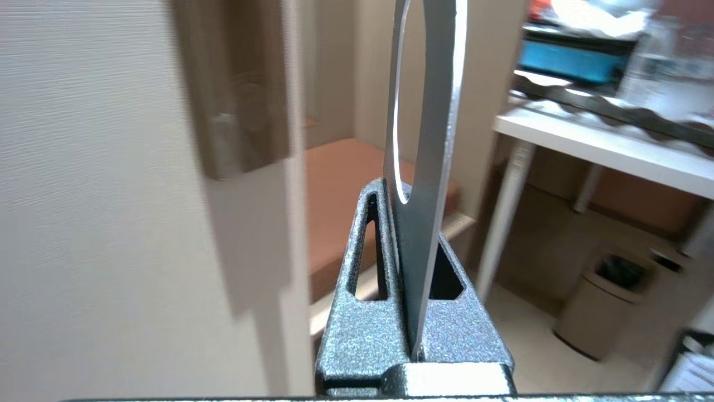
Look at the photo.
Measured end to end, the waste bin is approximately 34.0 cm.
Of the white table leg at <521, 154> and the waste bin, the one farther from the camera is the waste bin.
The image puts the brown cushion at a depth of 104.7 cm.
